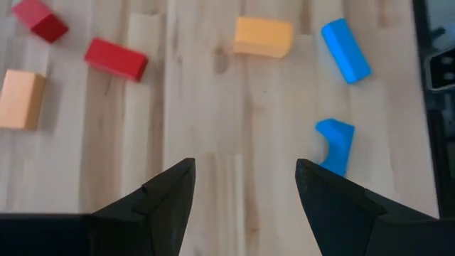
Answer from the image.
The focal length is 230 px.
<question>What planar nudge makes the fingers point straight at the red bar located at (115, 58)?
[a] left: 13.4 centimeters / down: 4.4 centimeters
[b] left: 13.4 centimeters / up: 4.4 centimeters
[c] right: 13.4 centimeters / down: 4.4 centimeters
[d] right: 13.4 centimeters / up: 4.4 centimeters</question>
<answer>[b] left: 13.4 centimeters / up: 4.4 centimeters</answer>
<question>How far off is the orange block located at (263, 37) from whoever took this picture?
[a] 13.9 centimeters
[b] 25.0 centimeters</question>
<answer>[b] 25.0 centimeters</answer>
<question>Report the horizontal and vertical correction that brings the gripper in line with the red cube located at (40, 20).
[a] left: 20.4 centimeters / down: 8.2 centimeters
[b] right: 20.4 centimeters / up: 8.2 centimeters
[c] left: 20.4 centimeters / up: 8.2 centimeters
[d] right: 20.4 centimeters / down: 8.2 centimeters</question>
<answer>[c] left: 20.4 centimeters / up: 8.2 centimeters</answer>
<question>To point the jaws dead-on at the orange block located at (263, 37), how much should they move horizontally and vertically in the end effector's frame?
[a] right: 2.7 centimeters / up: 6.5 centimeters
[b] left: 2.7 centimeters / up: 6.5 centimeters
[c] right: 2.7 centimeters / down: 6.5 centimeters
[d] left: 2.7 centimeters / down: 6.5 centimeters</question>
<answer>[a] right: 2.7 centimeters / up: 6.5 centimeters</answer>
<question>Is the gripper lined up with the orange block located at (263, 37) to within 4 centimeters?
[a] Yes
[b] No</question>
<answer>[b] No</answer>
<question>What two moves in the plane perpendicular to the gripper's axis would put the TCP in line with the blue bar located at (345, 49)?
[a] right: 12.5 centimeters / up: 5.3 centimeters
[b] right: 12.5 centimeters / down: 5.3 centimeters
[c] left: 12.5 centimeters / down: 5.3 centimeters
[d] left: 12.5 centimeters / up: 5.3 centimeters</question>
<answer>[a] right: 12.5 centimeters / up: 5.3 centimeters</answer>
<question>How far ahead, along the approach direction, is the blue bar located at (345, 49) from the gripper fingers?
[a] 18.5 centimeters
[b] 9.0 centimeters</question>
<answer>[a] 18.5 centimeters</answer>
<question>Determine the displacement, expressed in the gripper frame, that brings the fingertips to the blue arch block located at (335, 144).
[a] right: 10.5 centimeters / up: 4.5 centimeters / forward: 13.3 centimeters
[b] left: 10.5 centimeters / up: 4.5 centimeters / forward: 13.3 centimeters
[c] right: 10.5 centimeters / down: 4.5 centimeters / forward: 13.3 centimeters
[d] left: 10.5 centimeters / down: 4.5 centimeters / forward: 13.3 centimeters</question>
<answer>[c] right: 10.5 centimeters / down: 4.5 centimeters / forward: 13.3 centimeters</answer>
